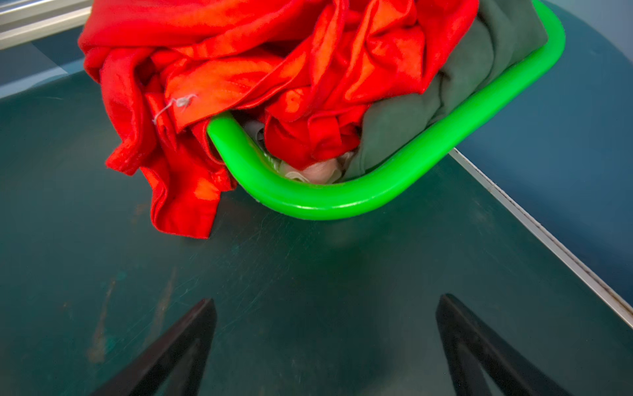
Input: In this image, how far are the gripper's fingertips from the bright green plastic basket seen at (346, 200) (centimeters)?
Output: About 5.2 centimeters.
